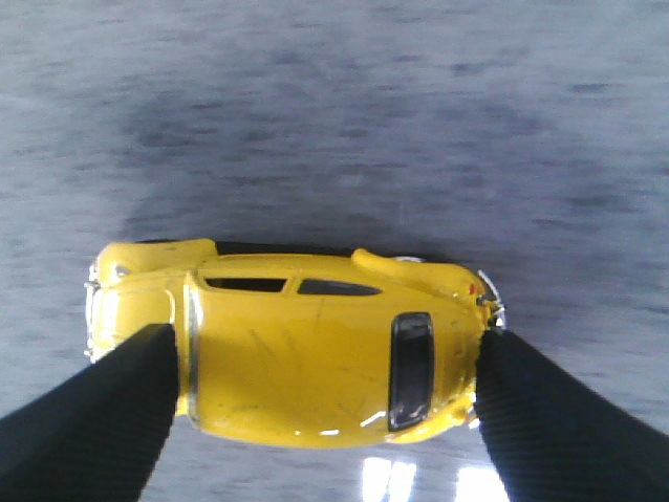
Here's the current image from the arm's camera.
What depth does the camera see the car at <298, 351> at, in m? It's roughly 0.109 m from the lens.
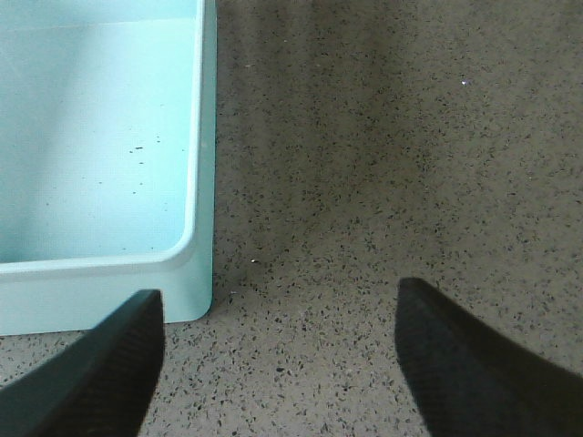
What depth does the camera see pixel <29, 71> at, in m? It's roughly 0.392 m from the lens.
